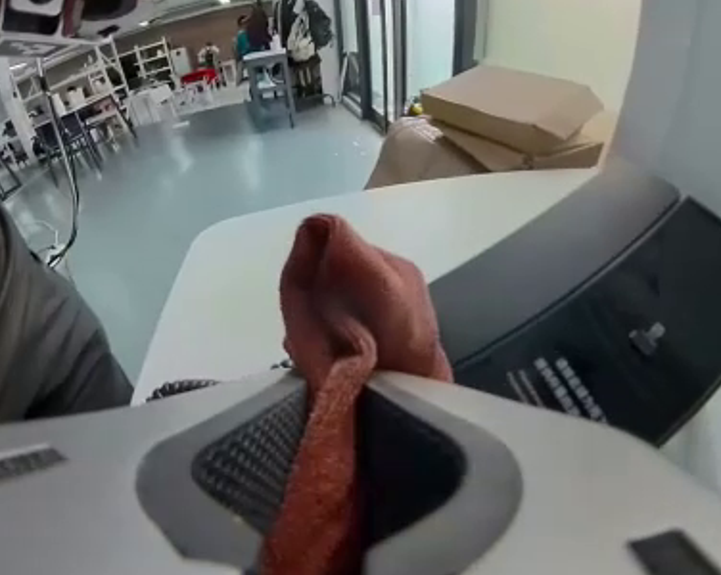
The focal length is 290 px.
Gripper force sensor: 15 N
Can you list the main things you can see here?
I can see a reddish cloth, a white table, brown cardboard boxes, a dark screen-like panel, and shelves and tables in the background.
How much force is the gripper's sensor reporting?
The gripper's force sensor reads 15 N.
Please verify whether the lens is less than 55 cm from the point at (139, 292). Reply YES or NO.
NO
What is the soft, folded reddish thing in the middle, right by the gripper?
A piece of cloth
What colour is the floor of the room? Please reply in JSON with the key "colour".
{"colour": "grey"}
